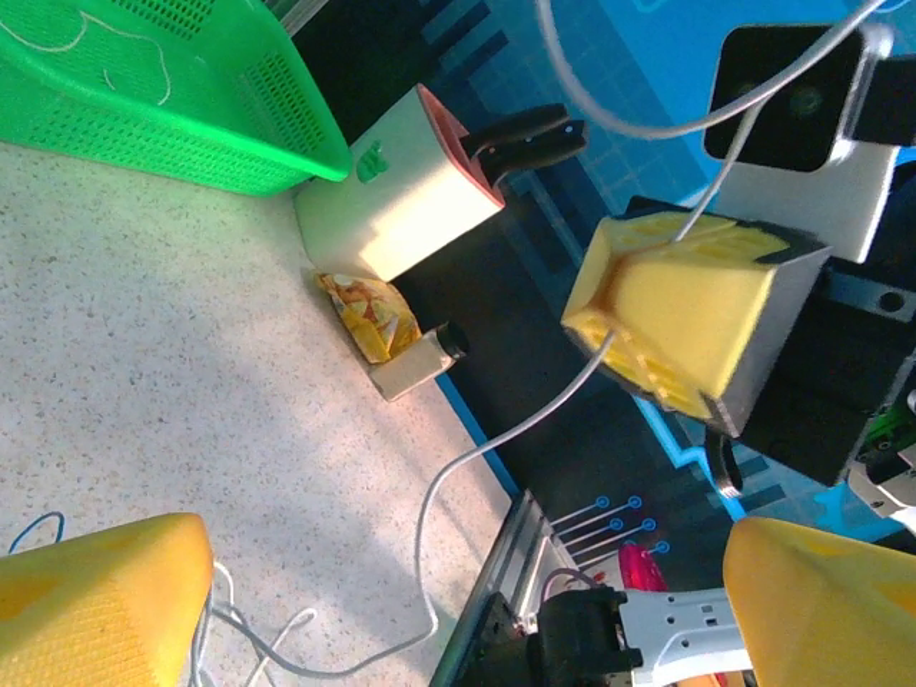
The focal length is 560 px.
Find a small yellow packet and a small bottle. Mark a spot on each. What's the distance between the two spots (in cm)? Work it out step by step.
Small yellow packet: at (379, 321), depth ≈ 58.8 cm
Small bottle: at (440, 347), depth ≈ 57.8 cm
Offset across the image ≈ 6.9 cm
Depth offset = 58.8 − 57.8 = 1.0 cm
Distance = √(offset across the image² + depth offset²) = √(6.9² + 1.0²) = 7.0 cm
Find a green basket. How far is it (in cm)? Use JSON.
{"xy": [90, 89], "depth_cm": 32.4}
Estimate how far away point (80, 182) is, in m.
0.419
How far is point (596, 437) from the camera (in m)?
0.752
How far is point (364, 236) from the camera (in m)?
0.609
